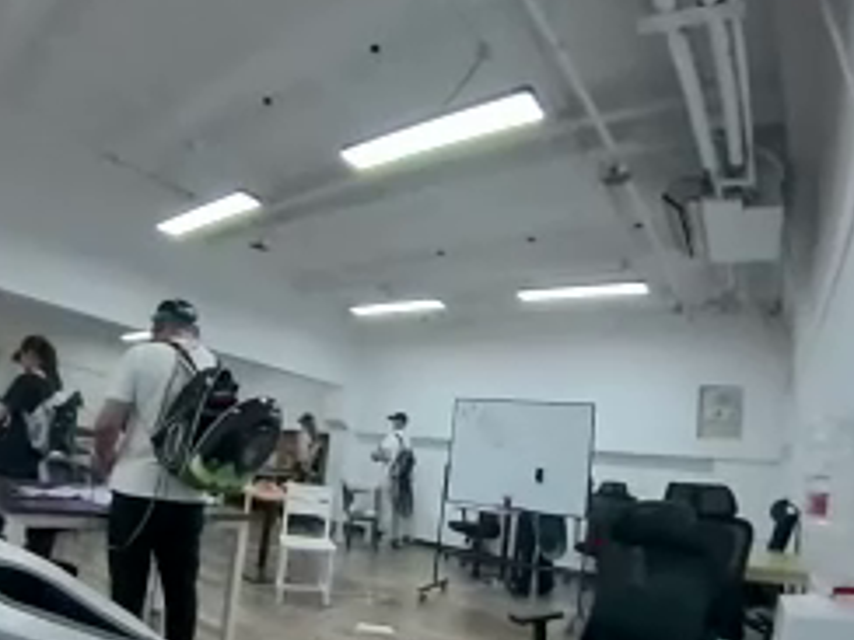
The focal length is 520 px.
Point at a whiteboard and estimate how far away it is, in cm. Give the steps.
Position in the image: (526, 456)
Opposite edges: (453, 448), (589, 460)
Apparent size = √((589 − 453)² + (460 − 448)²) = 137 px
Real size ≈ 110.7 cm
Distance from the camera = focal length × real size / apparent size = 520 × 110.7 / 137 = 420.2 cm
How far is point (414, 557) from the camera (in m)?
5.16
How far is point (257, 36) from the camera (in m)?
2.97
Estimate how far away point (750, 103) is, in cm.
269.0
